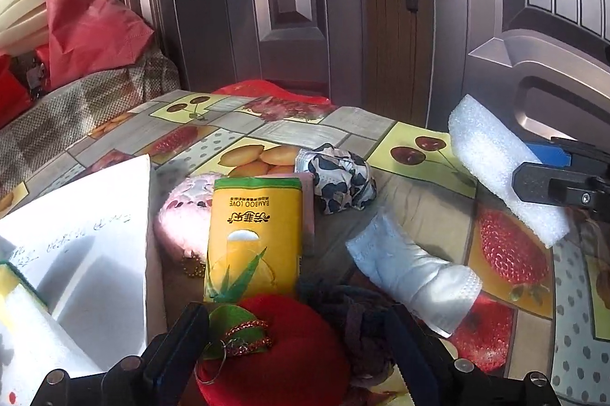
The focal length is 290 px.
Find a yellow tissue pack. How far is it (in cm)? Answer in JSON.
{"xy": [254, 247], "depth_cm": 15.0}
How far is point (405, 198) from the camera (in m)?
0.239
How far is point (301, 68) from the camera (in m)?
0.657
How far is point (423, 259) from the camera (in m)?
0.147
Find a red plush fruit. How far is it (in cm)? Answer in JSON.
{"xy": [277, 395], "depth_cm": 9.3}
